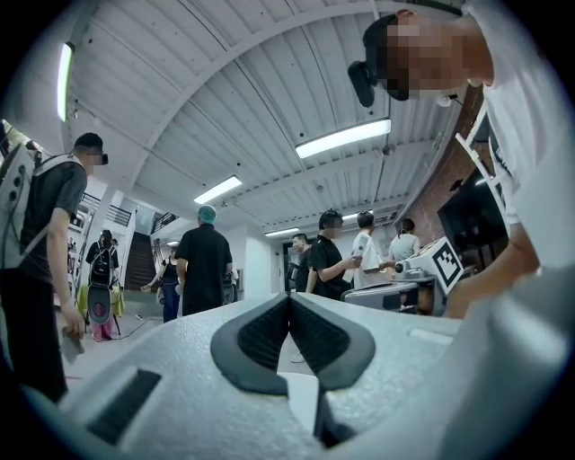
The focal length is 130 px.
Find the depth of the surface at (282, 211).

3.98 m

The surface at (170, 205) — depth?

2.90 m

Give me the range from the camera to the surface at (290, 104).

1.33 m

